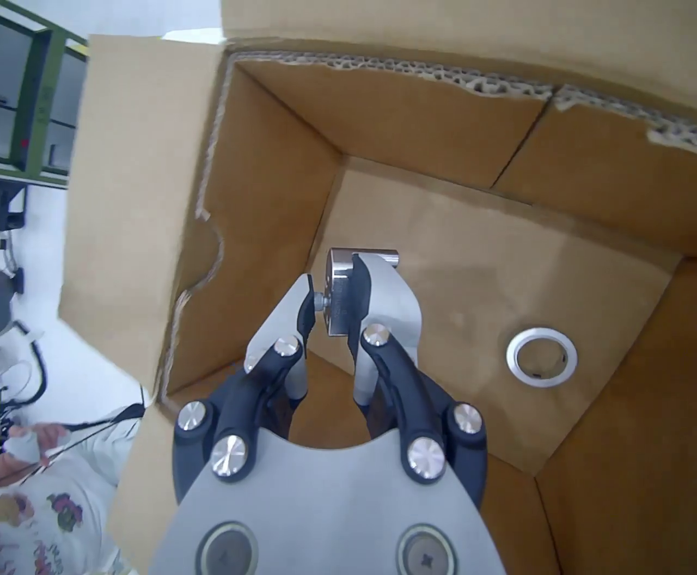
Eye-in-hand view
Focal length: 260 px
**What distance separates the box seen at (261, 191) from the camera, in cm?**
18.2

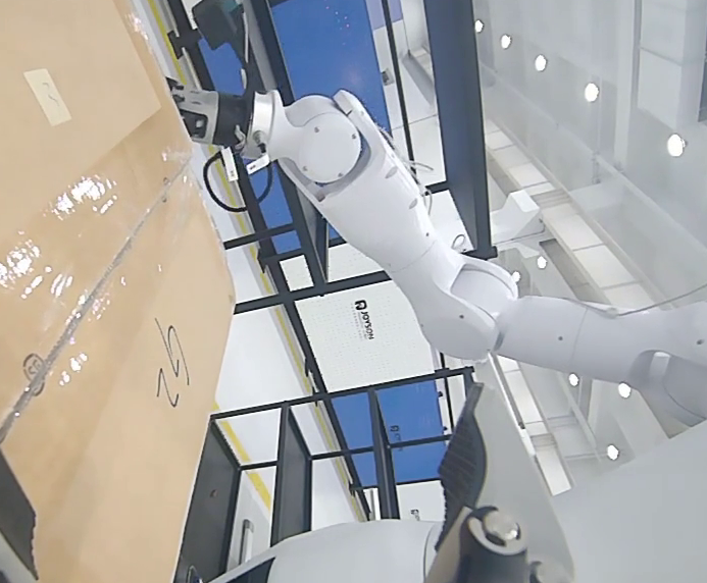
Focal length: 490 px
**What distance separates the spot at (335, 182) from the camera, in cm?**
61.9

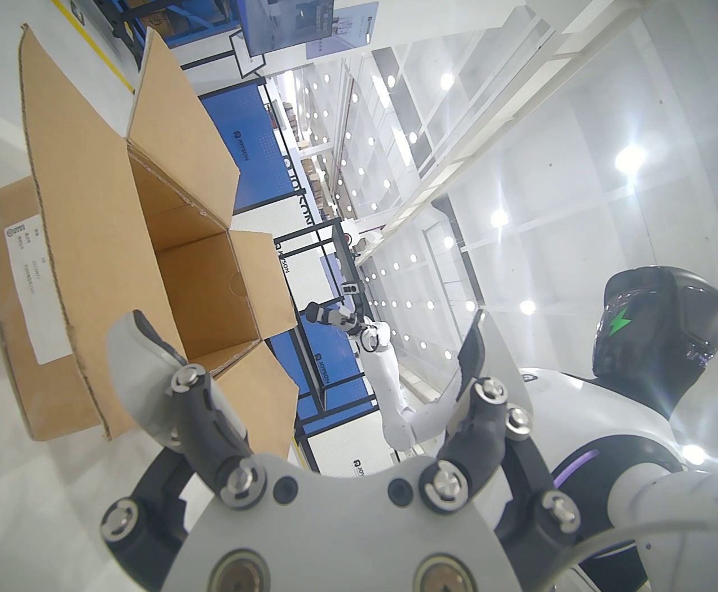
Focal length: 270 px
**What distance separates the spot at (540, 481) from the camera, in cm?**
7.0

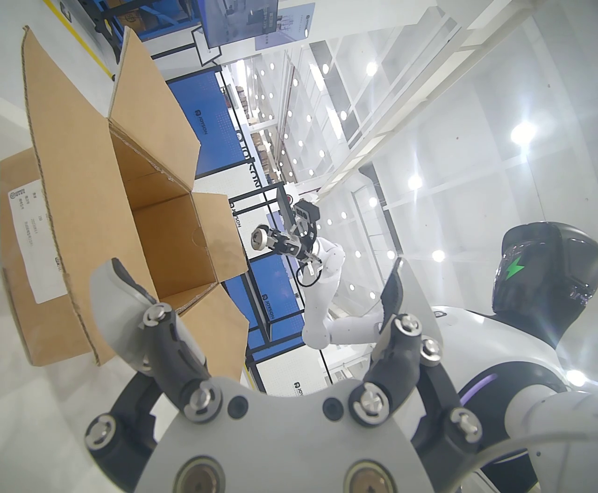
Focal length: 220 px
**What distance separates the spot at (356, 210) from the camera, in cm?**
640.9

